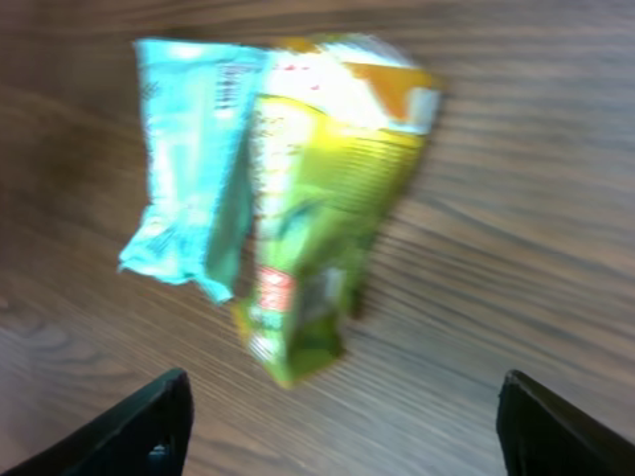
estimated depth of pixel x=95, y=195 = 28.9 cm
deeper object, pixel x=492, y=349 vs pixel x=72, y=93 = Pixel x=72, y=93
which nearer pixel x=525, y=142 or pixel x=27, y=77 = Pixel x=525, y=142
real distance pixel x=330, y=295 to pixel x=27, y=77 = 27.9 cm
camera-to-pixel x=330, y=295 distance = 17.8 cm
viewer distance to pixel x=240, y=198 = 21.6 cm
